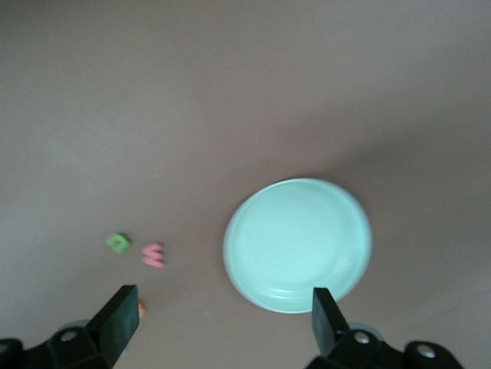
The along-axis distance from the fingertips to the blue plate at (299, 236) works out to 0.256m.
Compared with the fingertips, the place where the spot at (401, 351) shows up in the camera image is lower.
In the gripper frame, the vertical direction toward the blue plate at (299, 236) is down.
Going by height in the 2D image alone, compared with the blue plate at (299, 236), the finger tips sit lower.
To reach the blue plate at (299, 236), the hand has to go right.
